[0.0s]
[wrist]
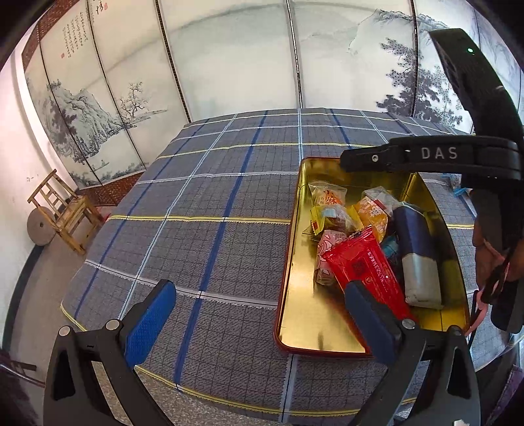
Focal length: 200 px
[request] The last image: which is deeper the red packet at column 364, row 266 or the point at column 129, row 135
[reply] The point at column 129, row 135
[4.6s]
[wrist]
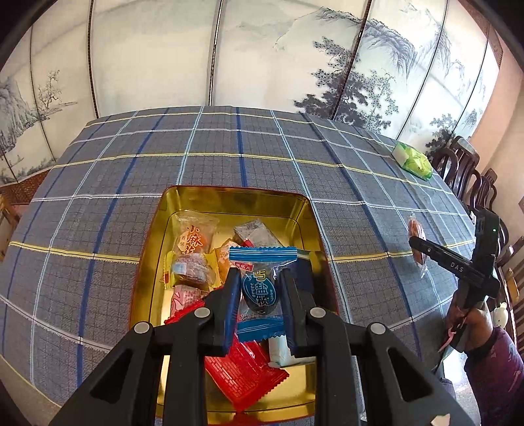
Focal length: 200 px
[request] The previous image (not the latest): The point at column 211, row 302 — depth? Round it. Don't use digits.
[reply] Nineteen centimetres
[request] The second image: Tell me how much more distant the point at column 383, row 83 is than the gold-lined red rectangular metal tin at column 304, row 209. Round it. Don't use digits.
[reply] Thirty-five centimetres
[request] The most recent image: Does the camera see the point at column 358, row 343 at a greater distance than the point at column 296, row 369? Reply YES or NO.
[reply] NO
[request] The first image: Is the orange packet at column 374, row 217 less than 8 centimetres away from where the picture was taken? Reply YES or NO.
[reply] NO
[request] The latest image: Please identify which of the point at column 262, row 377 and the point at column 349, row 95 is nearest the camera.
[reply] The point at column 262, row 377
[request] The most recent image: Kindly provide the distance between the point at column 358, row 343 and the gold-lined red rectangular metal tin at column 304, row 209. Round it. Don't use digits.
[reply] Nineteen centimetres
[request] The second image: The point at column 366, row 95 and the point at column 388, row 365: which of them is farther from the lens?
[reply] The point at column 366, row 95
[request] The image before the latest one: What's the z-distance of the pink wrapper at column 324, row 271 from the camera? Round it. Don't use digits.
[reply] Seventeen centimetres
